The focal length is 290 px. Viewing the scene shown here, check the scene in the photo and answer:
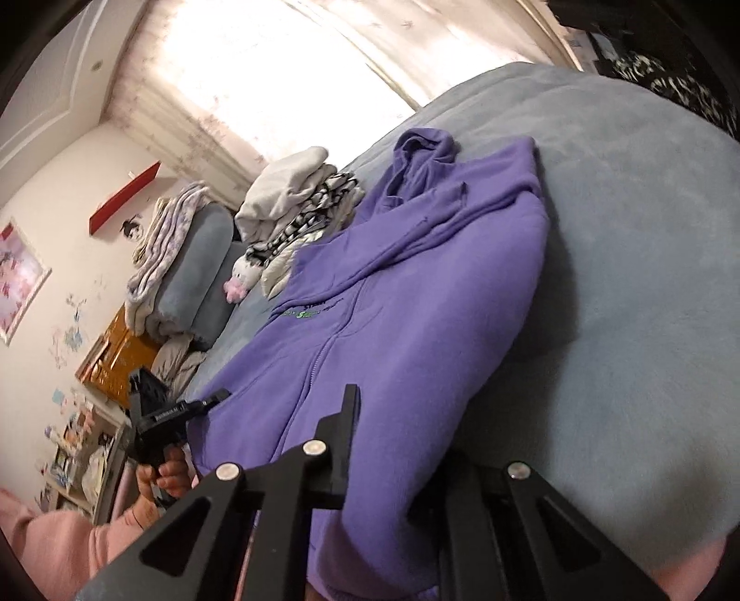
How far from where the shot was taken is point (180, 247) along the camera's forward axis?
0.979 meters

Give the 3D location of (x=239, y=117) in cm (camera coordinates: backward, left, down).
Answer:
(-125.4, 79.4, -121.0)

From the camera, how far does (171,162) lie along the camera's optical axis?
1.483 metres

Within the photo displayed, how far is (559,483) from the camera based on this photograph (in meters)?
0.109

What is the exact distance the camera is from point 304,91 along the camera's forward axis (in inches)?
44.40

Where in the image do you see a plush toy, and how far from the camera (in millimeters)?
[238,282], 1098 millimeters

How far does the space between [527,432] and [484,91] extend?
973mm

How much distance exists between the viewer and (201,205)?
108.7 cm

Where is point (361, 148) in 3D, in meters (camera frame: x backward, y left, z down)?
(-1.392, 0.055, -0.954)

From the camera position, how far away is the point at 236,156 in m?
1.435

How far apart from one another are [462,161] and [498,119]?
179 millimetres

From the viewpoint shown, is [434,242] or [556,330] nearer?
[556,330]

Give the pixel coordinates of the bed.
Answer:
[648,278]

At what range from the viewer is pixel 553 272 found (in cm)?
19.2

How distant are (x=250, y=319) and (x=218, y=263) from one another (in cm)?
53.2

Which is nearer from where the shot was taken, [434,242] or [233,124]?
[434,242]

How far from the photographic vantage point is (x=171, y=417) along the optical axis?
0.927ft

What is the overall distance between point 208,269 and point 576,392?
129.0cm

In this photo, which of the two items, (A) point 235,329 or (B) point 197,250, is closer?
(A) point 235,329

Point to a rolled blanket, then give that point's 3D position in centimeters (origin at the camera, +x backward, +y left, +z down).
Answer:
(185, 268), at (-99.1, 77.5, -20.7)
